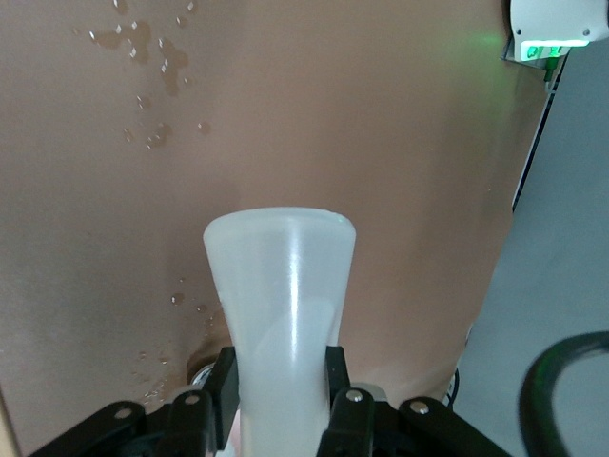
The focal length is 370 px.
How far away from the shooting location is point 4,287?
0.266m

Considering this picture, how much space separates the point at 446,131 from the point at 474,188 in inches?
5.96

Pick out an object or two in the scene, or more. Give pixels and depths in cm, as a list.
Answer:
- whitish bottle (284, 305): 13.6 cm

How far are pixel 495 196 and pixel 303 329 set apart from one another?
25.50 inches

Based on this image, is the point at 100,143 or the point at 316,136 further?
the point at 316,136

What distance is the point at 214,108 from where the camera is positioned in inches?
12.14

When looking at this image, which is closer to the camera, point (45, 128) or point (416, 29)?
point (45, 128)

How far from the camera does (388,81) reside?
41.4cm

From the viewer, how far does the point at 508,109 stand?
59.0 cm

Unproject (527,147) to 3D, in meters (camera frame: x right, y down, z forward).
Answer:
(0.410, -0.154, 0.679)

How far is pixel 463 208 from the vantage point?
620 mm

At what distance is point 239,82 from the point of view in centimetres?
31.2

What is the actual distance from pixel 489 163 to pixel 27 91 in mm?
621

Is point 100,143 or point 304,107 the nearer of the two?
point 100,143

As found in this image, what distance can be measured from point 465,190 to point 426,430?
568mm

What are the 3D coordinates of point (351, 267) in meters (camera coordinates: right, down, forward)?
(0.060, 0.050, 0.498)

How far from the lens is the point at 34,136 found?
24.4cm

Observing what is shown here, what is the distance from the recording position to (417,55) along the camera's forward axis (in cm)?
42.5
